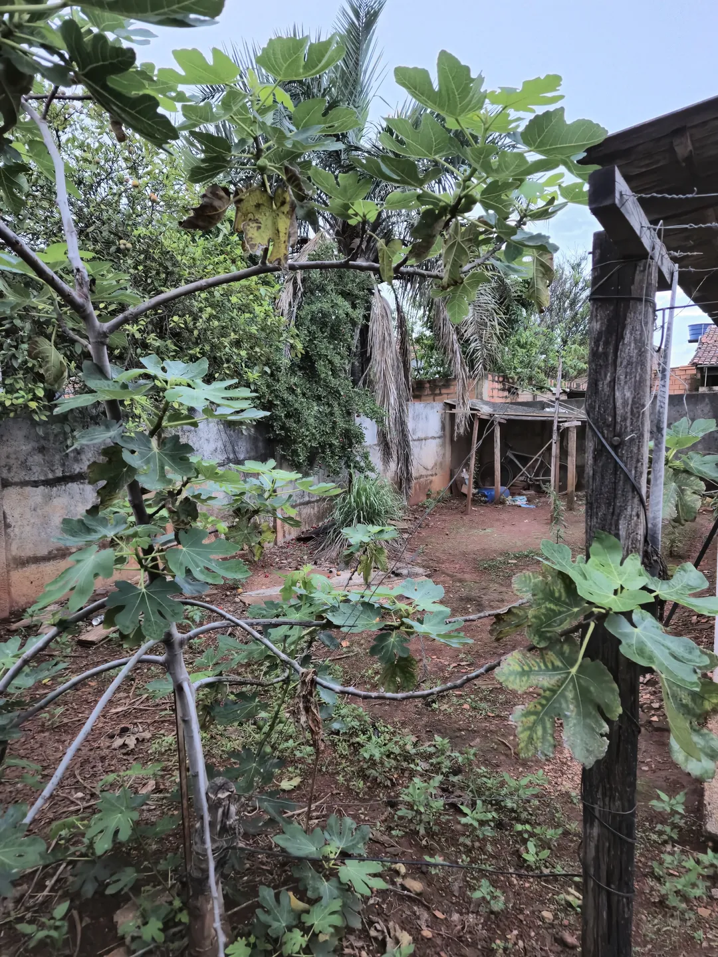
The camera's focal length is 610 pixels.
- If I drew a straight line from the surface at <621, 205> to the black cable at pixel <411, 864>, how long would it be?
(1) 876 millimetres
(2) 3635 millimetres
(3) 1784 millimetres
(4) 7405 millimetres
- 3
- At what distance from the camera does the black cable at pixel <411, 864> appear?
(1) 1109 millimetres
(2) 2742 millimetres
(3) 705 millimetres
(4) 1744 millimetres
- 4
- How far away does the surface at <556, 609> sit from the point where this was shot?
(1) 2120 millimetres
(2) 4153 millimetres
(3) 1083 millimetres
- 3
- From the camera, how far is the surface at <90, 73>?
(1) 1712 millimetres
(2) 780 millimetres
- 2
